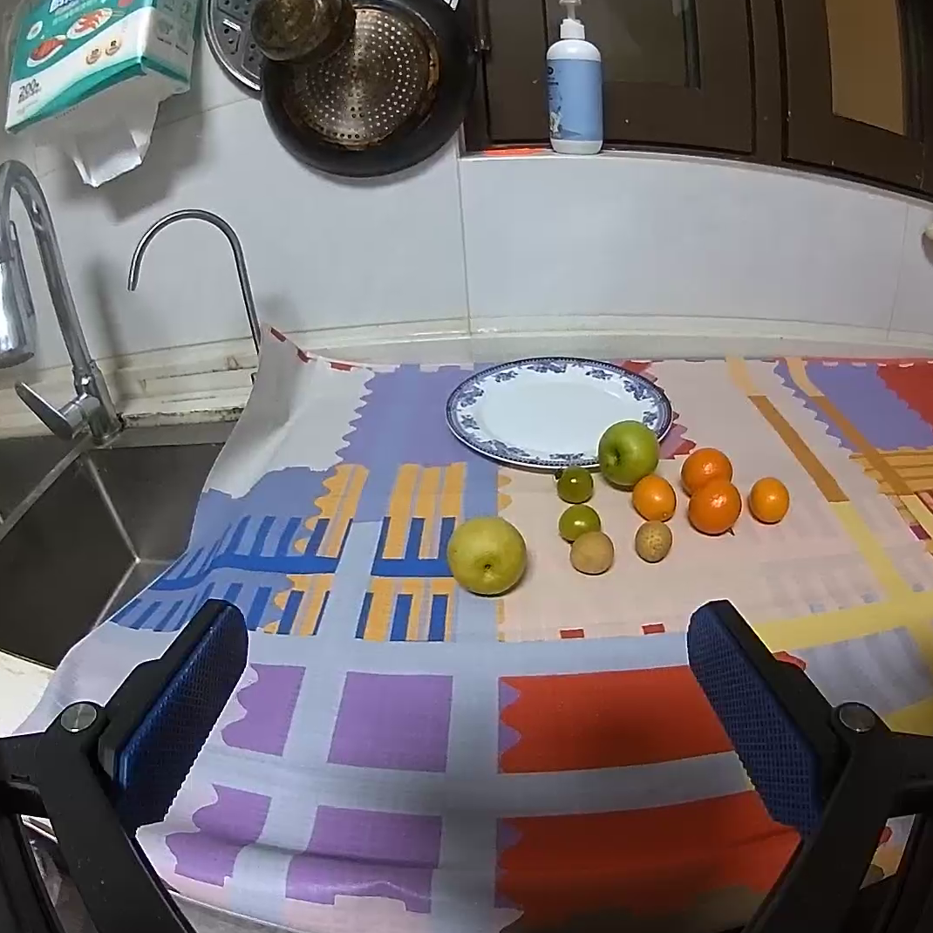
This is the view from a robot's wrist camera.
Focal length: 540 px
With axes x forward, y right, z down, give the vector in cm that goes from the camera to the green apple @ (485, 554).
[31.8, 1.1, 6.1]
